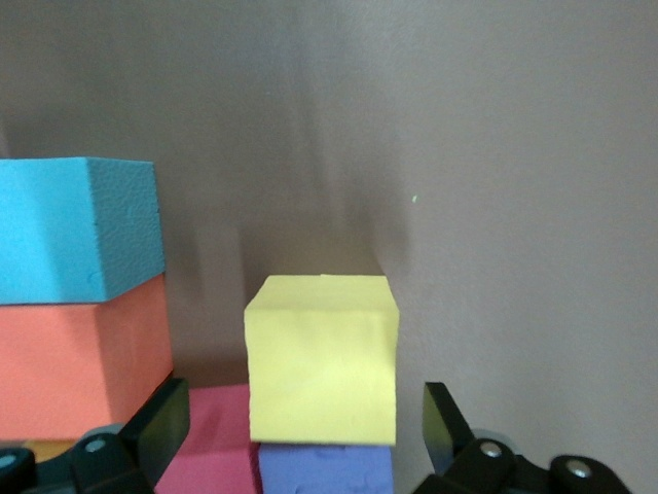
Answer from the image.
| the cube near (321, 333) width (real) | 2in |
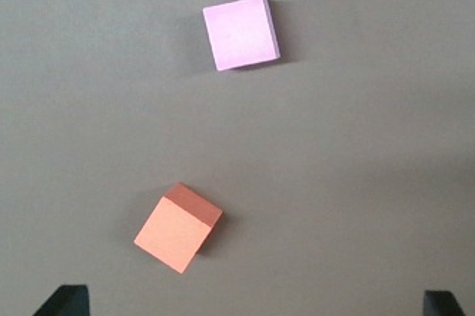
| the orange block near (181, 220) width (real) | 2in |
